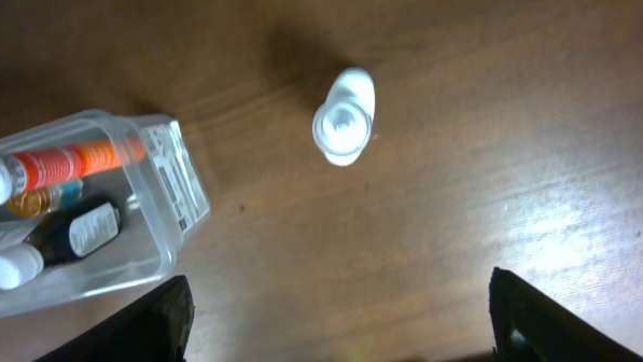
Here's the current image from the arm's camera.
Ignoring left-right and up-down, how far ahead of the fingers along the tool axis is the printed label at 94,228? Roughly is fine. 20 cm
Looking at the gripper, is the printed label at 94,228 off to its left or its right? left
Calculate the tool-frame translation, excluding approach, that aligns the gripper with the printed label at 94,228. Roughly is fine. left by 22 cm; down by 12 cm
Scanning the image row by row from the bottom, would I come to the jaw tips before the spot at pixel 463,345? no
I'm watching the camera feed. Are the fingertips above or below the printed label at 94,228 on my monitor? below
